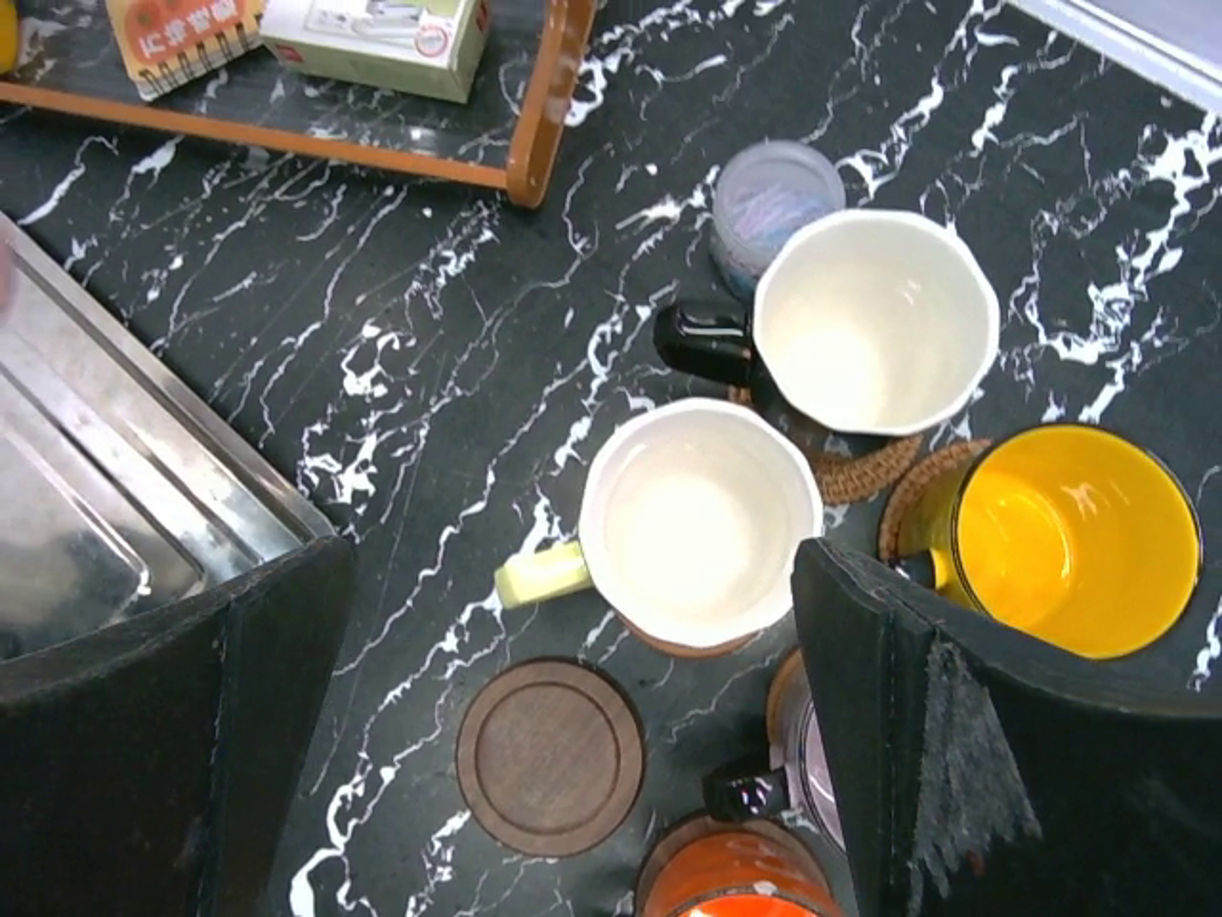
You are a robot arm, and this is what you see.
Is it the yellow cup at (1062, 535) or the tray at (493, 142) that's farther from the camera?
The tray
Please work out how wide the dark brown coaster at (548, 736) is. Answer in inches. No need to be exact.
3in
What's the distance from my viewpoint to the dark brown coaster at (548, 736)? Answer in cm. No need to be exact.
35cm
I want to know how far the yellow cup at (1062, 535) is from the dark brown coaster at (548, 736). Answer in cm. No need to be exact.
25cm
